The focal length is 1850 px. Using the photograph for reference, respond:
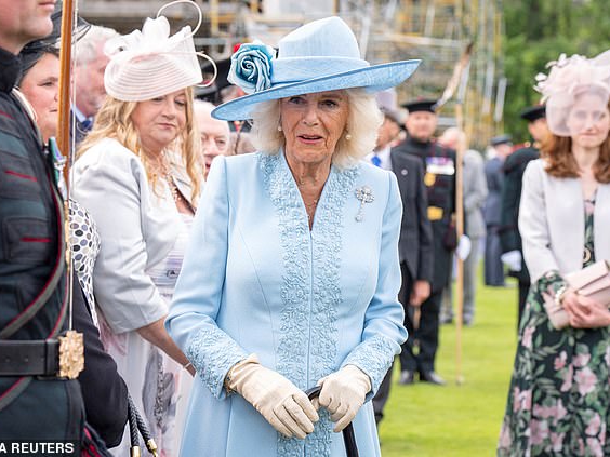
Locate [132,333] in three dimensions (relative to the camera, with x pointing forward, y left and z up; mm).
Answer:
(6358, 594, -361)

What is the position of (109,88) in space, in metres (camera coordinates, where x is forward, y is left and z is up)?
(6.73, 0.71, 0.51)

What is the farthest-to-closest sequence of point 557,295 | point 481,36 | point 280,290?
point 481,36, point 557,295, point 280,290

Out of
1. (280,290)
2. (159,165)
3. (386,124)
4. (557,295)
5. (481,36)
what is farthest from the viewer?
(481,36)

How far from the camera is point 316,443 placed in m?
5.22

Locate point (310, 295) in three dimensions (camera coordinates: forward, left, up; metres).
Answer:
(5.27, -0.02, -0.19)

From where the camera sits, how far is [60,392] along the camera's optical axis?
3.68m

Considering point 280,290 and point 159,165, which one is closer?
point 280,290

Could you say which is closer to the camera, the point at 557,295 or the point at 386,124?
the point at 557,295

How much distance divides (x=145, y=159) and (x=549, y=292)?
3.00 m

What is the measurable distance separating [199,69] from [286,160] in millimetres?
1609

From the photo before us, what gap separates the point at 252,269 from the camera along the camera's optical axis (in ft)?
17.2

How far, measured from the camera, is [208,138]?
838 cm

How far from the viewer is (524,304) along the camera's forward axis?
13.1 metres

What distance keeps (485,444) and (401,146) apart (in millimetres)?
4962

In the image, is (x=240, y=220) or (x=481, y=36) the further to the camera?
(x=481, y=36)

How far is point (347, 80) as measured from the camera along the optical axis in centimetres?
531

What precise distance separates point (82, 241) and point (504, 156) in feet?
82.4

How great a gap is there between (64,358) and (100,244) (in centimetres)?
236

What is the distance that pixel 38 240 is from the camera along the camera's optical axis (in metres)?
3.67

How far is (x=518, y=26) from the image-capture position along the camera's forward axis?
219 feet

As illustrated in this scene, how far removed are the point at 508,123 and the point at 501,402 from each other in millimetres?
49793

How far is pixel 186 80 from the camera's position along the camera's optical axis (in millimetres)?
6897
